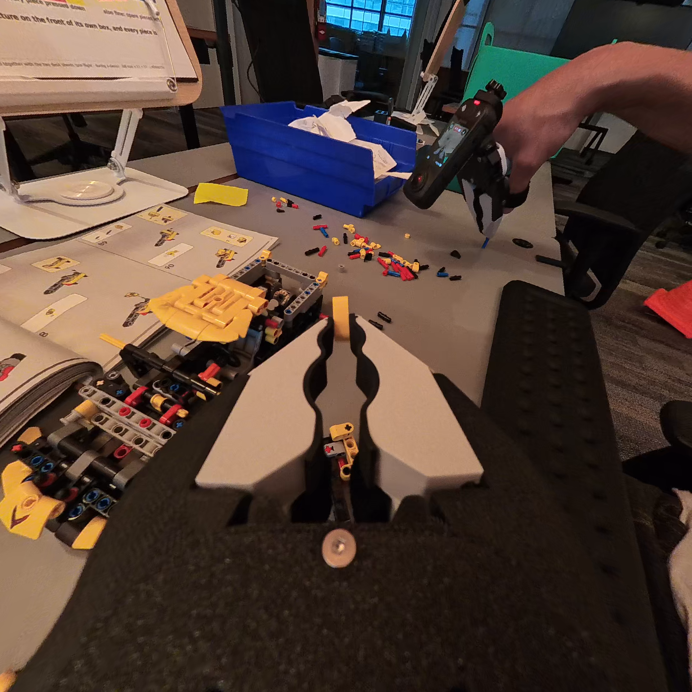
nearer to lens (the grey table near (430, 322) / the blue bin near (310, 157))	grey table
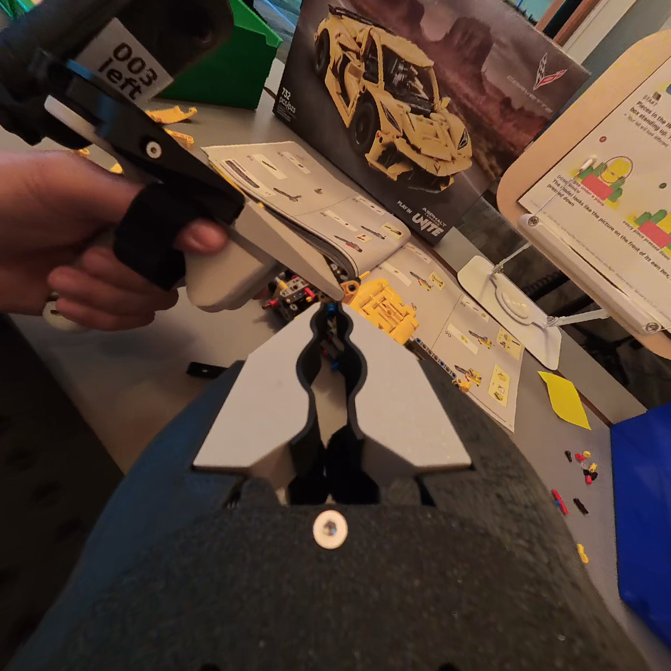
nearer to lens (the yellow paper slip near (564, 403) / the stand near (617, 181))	stand
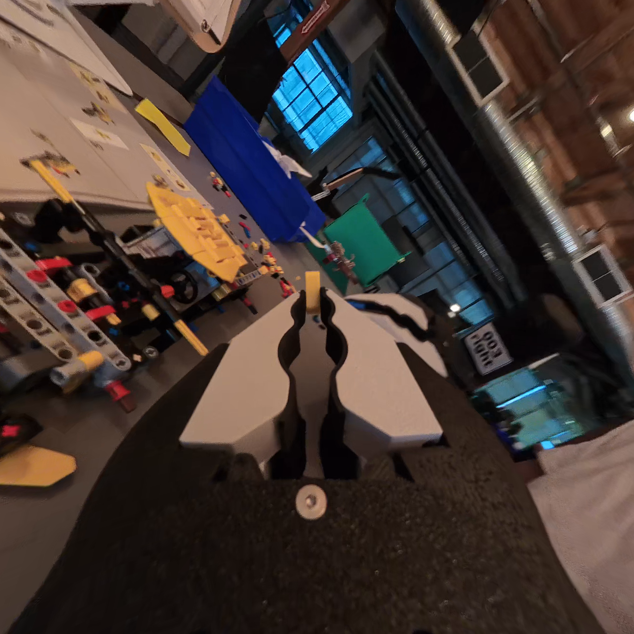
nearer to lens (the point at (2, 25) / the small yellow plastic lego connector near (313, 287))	small yellow plastic lego connector near (313, 287)
